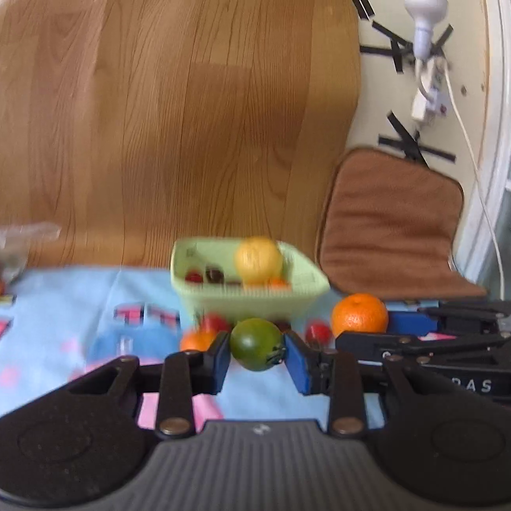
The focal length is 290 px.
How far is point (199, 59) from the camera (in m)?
0.331
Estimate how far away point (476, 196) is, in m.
0.564
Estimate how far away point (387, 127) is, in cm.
46.0
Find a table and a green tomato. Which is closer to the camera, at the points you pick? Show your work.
Table: at (57, 315), depth ≈ 27.3 cm
Green tomato: at (256, 344), depth ≈ 13.8 cm
Depths: 13.8 < 27.3
Closer to the camera: green tomato
